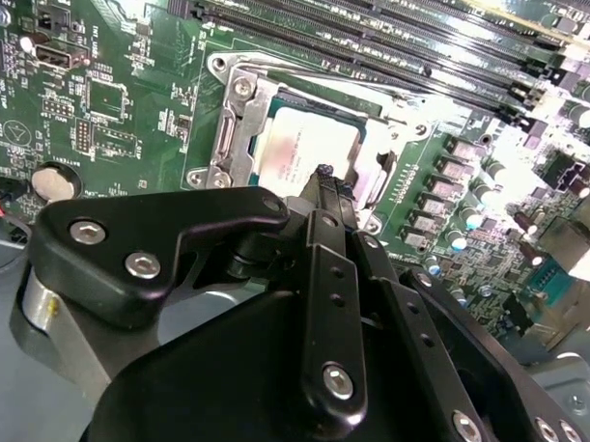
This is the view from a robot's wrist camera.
Input: Pixel column 352, row 265 is how far from the camera? Give it in cm. Leave out the unit.
Output: 9.8
Input: If you measured straight from pixel column 115, row 44 to pixel column 224, row 180 with a ruler, what would you get? Give it in cm. Leave out the unit.
Output: 7.3
Input: From where this photo was taken, how far away is pixel column 363, row 250? Give it in cm. Leave out the unit.
Output: 11.4
Input: Distance of pixel column 437, row 396 from camera < 9.4 cm?
Output: yes
Input: Work out how far pixel column 224, row 180 is from the camera's viewpoint. Give it in cm. Leave out the unit.
Output: 18.4
Input: Now determine: pixel column 115, row 44 or pixel column 14, row 231, which is farther from the camera?
Output: pixel column 14, row 231
Input: distance camera pixel column 227, row 138
Give it in cm. Leave out the unit.
Output: 17.3
Input: Could you work out the distance between pixel column 14, row 231 and pixel column 352, row 265? Give it in cm. Leave out the unit.
Output: 19.1
